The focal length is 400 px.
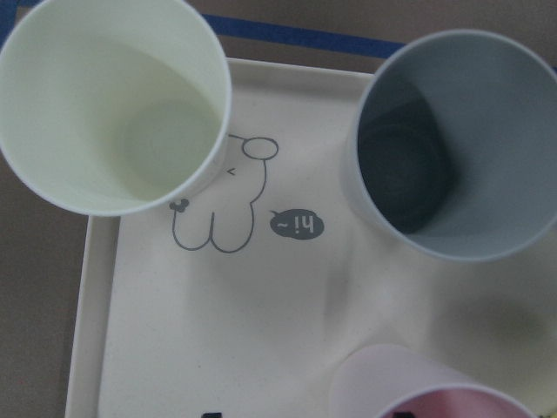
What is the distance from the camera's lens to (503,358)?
0.708ft

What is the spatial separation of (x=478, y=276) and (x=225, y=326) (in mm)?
137

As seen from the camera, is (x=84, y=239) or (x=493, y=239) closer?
(x=493, y=239)

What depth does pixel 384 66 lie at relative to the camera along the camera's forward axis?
13.1 centimetres

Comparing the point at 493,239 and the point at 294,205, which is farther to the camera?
the point at 294,205

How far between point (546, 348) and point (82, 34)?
10.38 inches

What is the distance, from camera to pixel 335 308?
0.701 feet

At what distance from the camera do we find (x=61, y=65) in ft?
0.479

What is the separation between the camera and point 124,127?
0.206m

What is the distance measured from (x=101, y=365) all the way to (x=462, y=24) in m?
0.266

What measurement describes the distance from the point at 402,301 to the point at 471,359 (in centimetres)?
4.8

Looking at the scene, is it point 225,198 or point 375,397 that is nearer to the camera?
point 375,397

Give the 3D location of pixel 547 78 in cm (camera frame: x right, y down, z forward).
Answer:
(9.0, -4.4, 13.4)

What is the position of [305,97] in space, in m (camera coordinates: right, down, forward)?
(0.014, -0.060, 0.215)

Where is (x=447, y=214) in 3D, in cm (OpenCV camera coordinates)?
(8.0, 0.2, 19.2)

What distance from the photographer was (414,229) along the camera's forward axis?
202 mm

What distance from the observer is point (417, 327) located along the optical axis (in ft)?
0.706

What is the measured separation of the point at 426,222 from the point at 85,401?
194 millimetres

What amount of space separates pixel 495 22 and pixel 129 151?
0.694ft

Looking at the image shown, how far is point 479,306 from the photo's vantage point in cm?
21.6

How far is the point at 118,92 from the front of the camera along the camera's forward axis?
0.184 m
